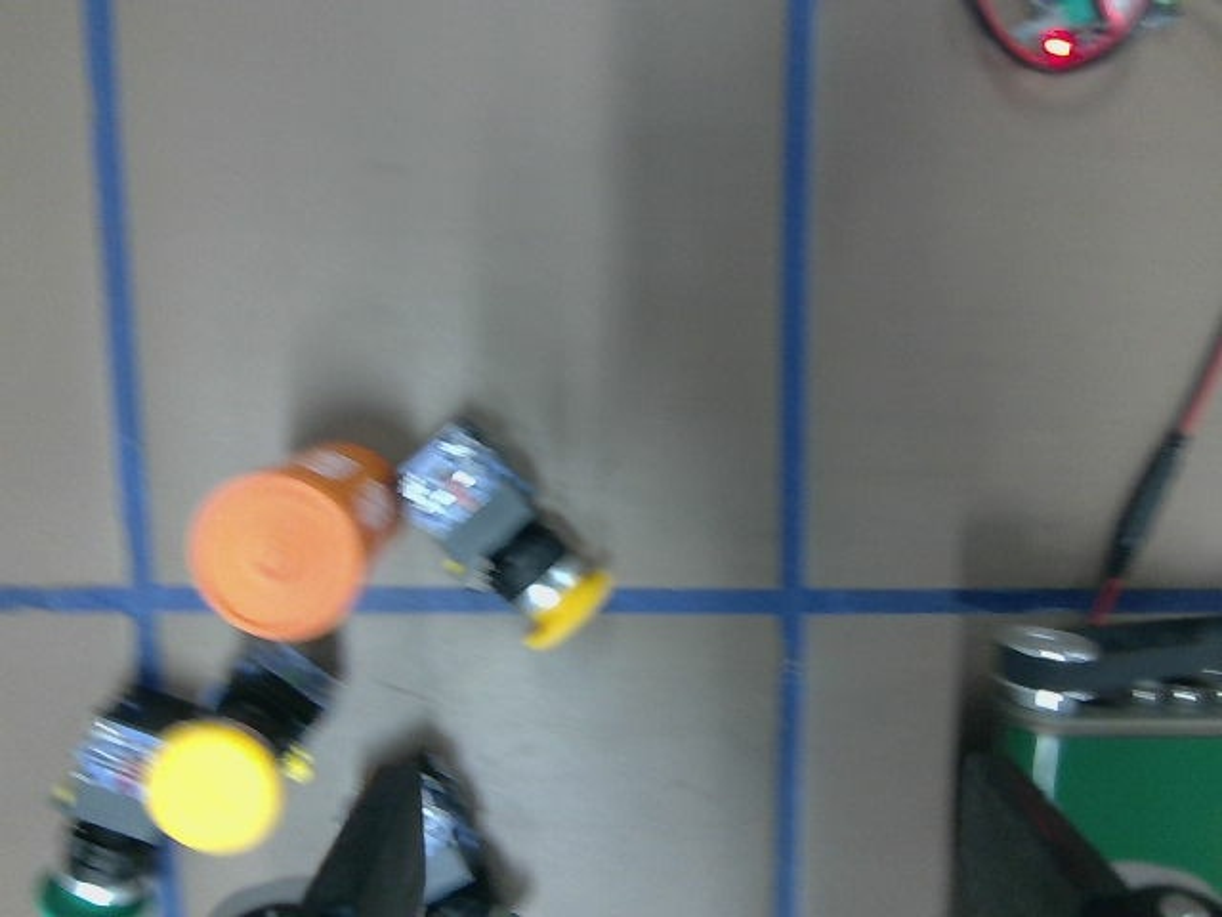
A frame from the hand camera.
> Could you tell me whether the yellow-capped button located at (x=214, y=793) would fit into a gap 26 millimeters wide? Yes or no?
no
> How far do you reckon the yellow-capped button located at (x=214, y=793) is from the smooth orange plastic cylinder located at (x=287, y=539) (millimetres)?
around 80 millimeters
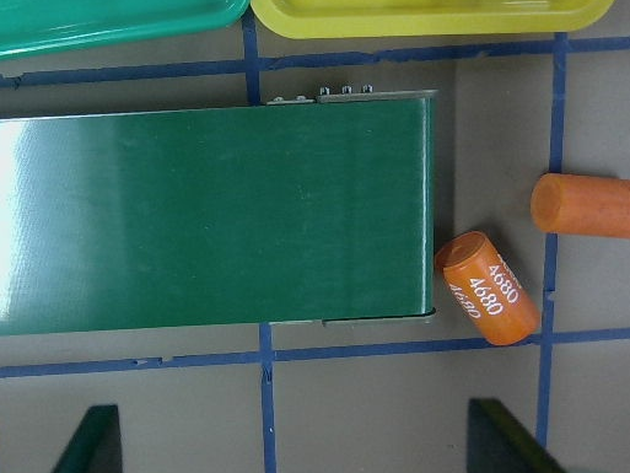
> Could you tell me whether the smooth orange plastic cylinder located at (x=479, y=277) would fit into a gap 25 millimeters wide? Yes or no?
no
